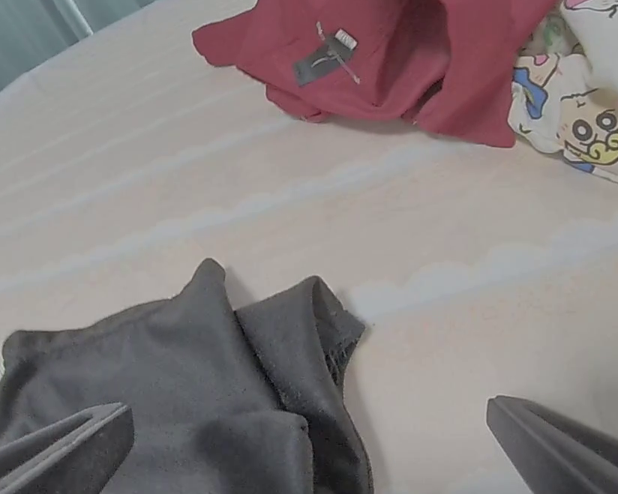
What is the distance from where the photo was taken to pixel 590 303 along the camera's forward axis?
12.1cm

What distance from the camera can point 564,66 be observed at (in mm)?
148

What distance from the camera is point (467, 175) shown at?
17.6cm

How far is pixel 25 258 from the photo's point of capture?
0.28 meters

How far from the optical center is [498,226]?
154mm

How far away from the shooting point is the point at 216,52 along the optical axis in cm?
35.4

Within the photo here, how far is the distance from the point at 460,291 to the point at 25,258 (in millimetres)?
316

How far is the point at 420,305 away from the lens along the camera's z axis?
14.6cm

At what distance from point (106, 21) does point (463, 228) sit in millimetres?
1672

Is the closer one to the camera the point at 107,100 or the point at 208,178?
the point at 208,178

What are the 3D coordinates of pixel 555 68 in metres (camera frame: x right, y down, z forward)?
(0.114, -0.079, 0.149)

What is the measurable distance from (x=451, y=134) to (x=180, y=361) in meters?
0.17

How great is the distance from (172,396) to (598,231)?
0.18 m

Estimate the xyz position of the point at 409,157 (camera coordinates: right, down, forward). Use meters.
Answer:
(0.052, -0.046, 0.196)

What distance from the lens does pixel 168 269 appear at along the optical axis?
0.21 metres

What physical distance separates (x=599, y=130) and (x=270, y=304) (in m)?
0.16

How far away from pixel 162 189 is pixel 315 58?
138 mm

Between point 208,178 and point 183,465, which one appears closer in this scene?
point 183,465

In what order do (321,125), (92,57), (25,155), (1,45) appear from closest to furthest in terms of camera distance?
1. (321,125)
2. (25,155)
3. (92,57)
4. (1,45)

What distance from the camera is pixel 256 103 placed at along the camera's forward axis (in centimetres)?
29.3

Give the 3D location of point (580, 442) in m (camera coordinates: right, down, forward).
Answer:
(0.055, 0.041, 0.066)

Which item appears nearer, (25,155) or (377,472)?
(377,472)

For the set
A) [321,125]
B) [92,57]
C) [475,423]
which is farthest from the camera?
[92,57]
